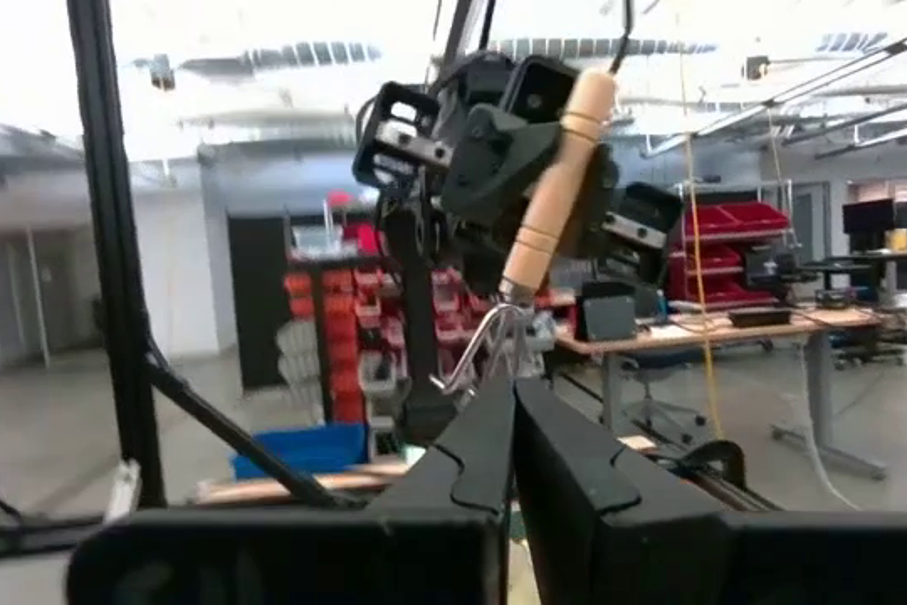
With 70 mm more along my pointing direction, would I still be short of the wooden handle @ (592, 99)? Answer: Yes.
Sideways adjustment for the wooden handle @ (592, 99), in millimeters? A rough figure will do. Number only. Use signs: + is right. Answer: +44
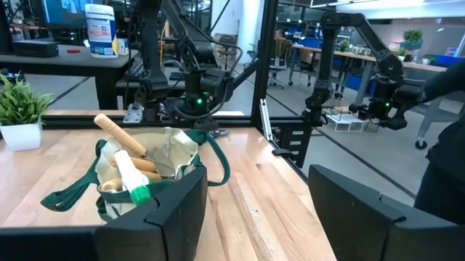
With 100 mm more along my pointing direction, would I still be short of the bag @ (171, 144)? Answer: Yes.
Sideways adjustment for the bag @ (171, 144), in millimeters? A rough figure will do. Number only. Count right as positive. Answer: -115
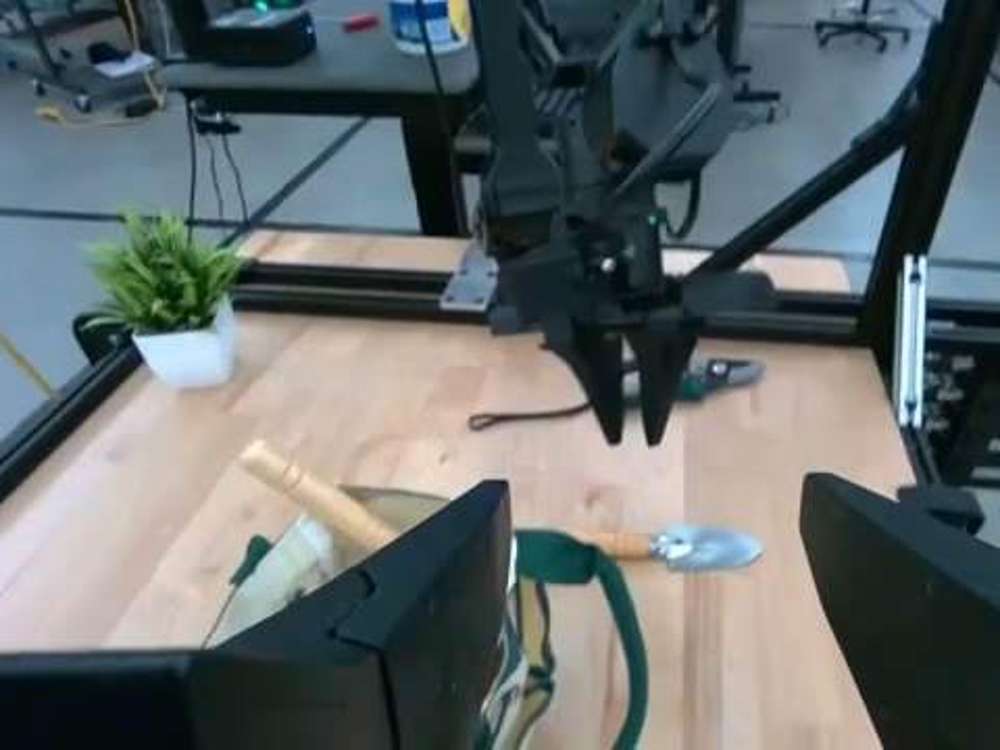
With 310 mm more along my pointing direction, would I still be short of the wooden handle @ (307, 490)? Answer: No.
Sideways adjustment for the wooden handle @ (307, 490), in millimeters? A rough figure will do. Number only. Count right as positive. Answer: -149
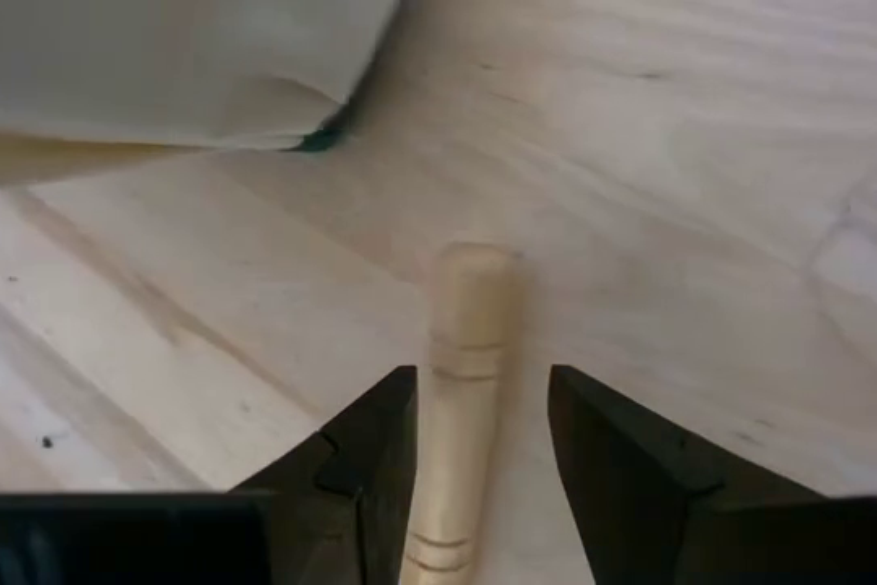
With 10 mm more along my pointing direction, would I still be short of the wooden handle @ (476, 275)? Answer: Yes.
